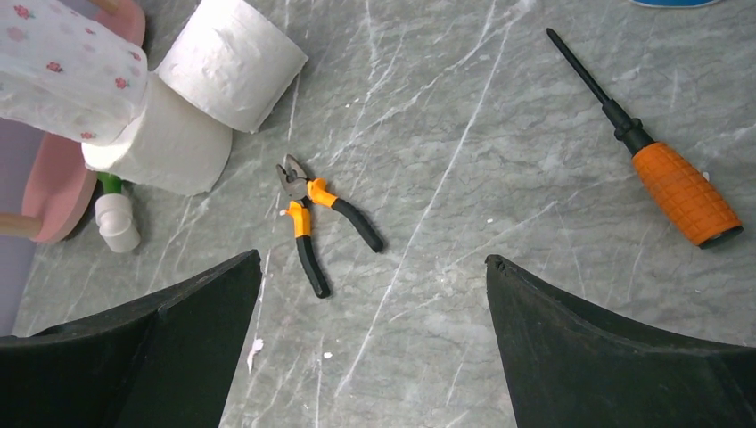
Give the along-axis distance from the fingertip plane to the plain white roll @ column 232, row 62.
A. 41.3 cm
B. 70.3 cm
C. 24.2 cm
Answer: C.
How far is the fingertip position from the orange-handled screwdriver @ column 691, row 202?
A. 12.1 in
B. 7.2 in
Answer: B.
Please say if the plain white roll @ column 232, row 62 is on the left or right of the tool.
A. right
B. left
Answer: B.
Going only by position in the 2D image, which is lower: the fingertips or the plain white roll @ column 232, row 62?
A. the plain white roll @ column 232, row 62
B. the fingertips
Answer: B.
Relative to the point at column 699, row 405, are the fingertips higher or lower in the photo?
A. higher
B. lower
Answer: A.
